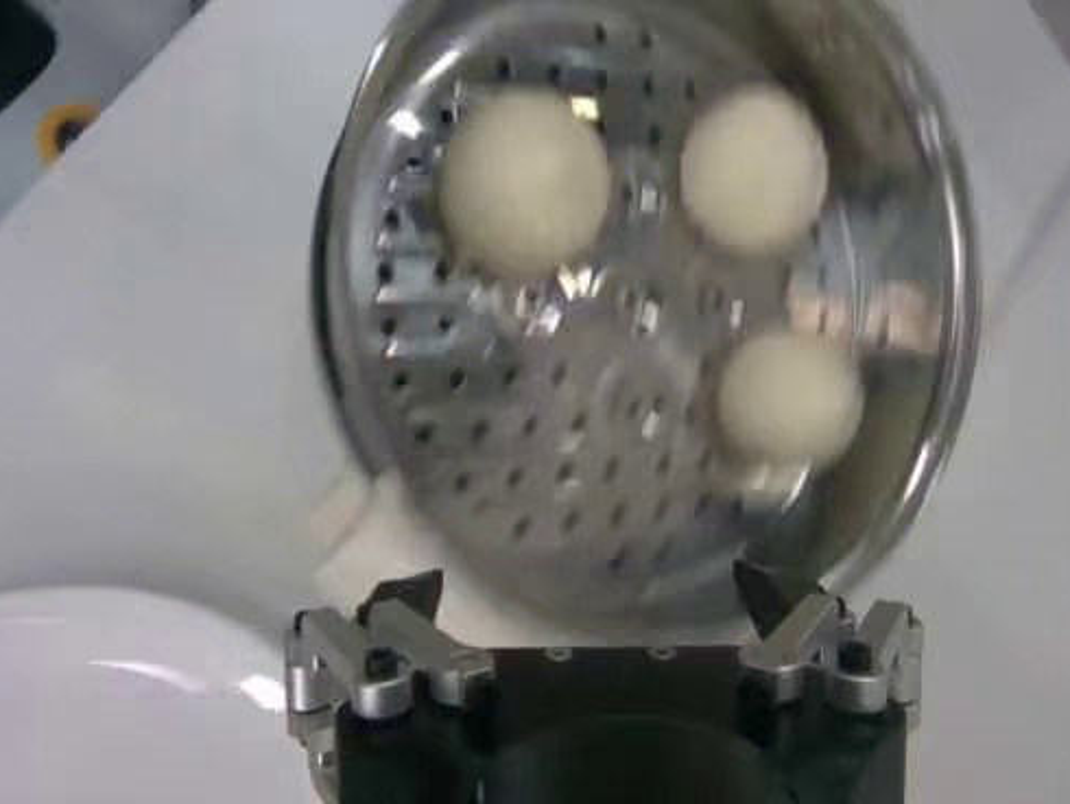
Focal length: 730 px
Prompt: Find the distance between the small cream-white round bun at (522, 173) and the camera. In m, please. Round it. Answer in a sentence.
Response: The camera sees the small cream-white round bun at (522, 173) at a depth of 0.28 m.

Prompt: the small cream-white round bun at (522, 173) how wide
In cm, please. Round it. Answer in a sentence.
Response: To fit around the small cream-white round bun at (522, 173), the fingers should spread 7 cm.

